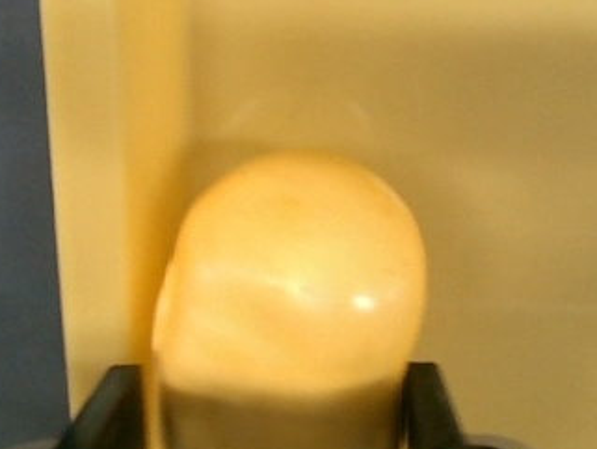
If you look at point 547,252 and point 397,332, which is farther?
point 547,252

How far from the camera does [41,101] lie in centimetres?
17.0

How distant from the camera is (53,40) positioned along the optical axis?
0.436 ft

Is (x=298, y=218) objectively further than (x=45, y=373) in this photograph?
No

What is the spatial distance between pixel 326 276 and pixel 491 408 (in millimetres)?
101

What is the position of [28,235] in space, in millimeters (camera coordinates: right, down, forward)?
(-68, 3, 184)

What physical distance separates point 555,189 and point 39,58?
5.11 inches

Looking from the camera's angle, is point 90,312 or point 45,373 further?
point 45,373

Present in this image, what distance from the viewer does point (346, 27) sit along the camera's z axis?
0.16 meters

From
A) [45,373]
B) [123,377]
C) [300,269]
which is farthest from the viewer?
[45,373]

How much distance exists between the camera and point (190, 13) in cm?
15.6

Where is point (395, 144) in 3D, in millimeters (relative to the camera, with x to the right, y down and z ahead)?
(24, -20, 174)

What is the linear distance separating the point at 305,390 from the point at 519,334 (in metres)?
0.09

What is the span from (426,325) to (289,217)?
76mm

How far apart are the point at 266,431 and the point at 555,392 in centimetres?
10.4

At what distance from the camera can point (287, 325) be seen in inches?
5.25

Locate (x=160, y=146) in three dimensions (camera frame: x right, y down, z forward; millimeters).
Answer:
(-30, -17, 158)

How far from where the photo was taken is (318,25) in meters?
0.16

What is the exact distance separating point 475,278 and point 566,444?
0.06 metres

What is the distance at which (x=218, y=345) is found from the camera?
5.44 inches

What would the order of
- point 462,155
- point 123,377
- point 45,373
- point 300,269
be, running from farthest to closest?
point 45,373, point 462,155, point 123,377, point 300,269

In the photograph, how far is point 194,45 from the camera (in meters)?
0.16

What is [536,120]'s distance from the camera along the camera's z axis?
0.17 meters
